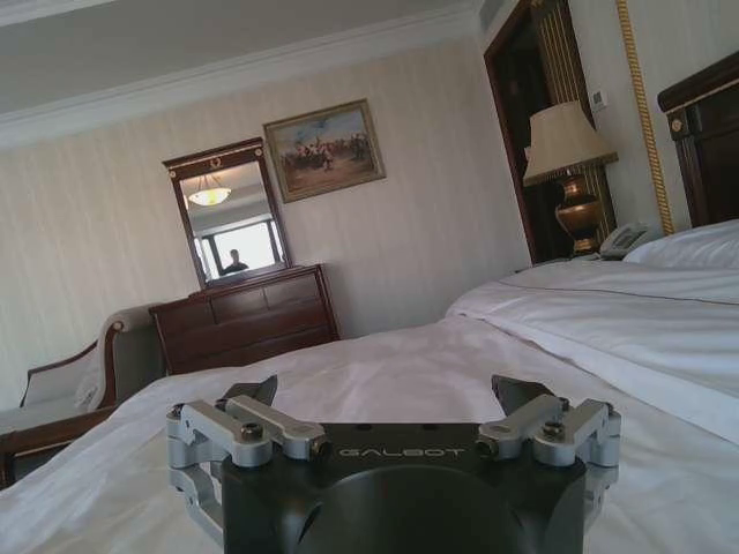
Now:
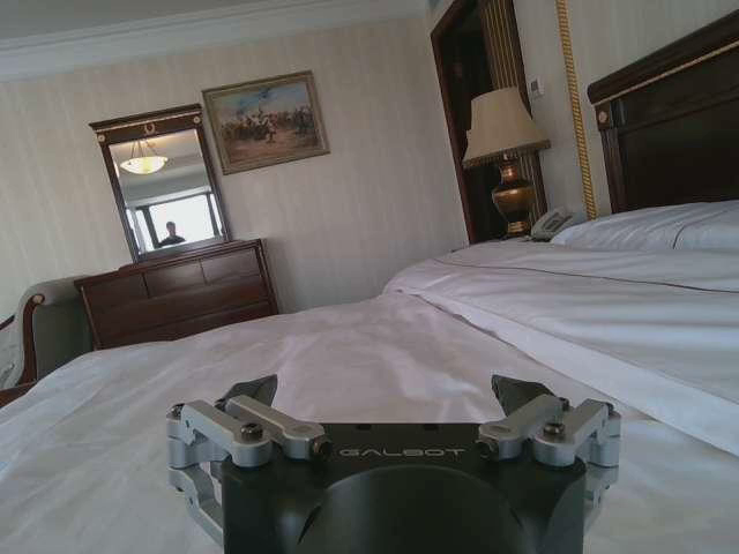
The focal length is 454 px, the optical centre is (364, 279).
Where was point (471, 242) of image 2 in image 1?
[535, 263]
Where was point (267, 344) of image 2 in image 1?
[332, 371]
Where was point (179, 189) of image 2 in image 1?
[242, 218]
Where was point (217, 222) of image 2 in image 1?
[278, 248]
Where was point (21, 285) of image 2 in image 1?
[103, 313]
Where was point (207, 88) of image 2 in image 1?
[267, 122]
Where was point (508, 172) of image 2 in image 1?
[572, 188]
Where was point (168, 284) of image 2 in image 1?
[233, 310]
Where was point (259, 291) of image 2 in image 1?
[319, 316]
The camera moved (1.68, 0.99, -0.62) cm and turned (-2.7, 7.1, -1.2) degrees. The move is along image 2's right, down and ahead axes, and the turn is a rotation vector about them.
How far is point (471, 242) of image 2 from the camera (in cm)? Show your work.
Same point in image 1: (535, 263)
Lens distortion: small
With the camera's turn undone = (535, 263) rotated by (2.7, -7.1, 1.2) degrees = (474, 245)
Disparity in x = 474 - 471 = 3 px, too small to triangulate
Depth by eye: about 347.0 cm
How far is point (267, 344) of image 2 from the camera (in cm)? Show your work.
Same point in image 1: (332, 371)
Lens distortion: small
With the camera's turn undone = (332, 371) rotated by (2.7, -7.1, 1.2) degrees = (273, 349)
Disparity in x = 273 - 267 = 6 px, too small to triangulate
Depth by eye: about 105.9 cm
